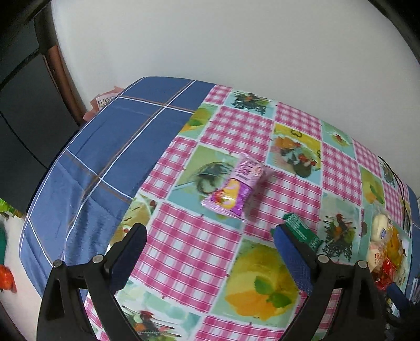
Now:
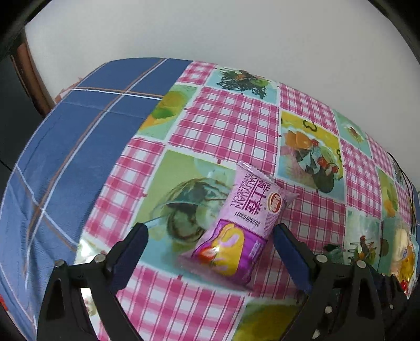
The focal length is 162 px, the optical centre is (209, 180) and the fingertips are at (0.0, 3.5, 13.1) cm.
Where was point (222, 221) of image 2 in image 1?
[229, 179]
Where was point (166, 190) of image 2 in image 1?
[197, 167]
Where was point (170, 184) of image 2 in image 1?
[199, 164]
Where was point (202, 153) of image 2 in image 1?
[220, 148]
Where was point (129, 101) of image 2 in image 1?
[170, 112]
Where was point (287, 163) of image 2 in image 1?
[273, 156]
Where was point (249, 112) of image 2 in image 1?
[252, 124]
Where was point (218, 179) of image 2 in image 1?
[228, 163]
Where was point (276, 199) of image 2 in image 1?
[259, 169]
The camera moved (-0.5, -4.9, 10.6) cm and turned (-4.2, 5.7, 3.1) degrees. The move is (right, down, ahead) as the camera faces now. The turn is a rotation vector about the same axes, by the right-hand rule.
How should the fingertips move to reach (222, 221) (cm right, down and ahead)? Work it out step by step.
In image 1: (229, 179)
Lens distortion: small
With the camera's turn undone = (229, 179) rotated by (4.2, -5.7, -3.1) degrees = (212, 167)
Shift in y = 167 - 221 = -54 px
Pixels from centre = 167 - 180 = -13 px
Depth = (focal length * move down - pixels from centre * move ahead) / shift = (162 * (-4.9) - (-13) * 10.6) / (-54) = (-793.8 - (-137.8)) / (-54) = -656 / (-54) = 12.1 cm
Right of the camera = (x - centre x) * depth / focal length = (222 - 209) * 12.1 / 162 = 1.0 cm
Down from the camera = (y - centre y) * depth / focal length = (221 - 180) * 12.1 / 162 = 3.1 cm
From the fingertips = (right, down, depth) - fingertips = (1.0, 3.1, 12.1) - (0.0, 3.5, 13.1) = (1.0, -0.4, -1.0) cm
Is that point where the fingertips would close? yes
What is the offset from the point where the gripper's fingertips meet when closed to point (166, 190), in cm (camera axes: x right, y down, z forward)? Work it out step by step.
In image 1: (197, 167)
Lens distortion: small
With the camera's turn undone = (197, 167) rotated by (4.2, -5.7, -3.1) degrees = (179, 156)
Shift in y = 156 - 190 = -34 px
Pixels from centre = 156 - 180 = -24 px
Depth = (focal length * move down - pixels from centre * move ahead) / shift = (162 * (-4.9) - (-24) * 10.6) / (-34) = (-793.8 - (-254.4)) / (-34) = -539.4 / (-34) = 15.9 cm
Right of the camera = (x - centre x) * depth / focal length = (166 - 209) * 15.9 / 162 = -4.2 cm
Down from the camera = (y - centre y) * depth / focal length = (190 - 180) * 15.9 / 162 = 1.0 cm
From the fingertips = (right, down, depth) - fingertips = (-4.2, 1.0, 15.9) - (0.0, 3.5, 13.1) = (-4.2, -2.5, 2.8) cm
Is that point where the fingertips would close? no
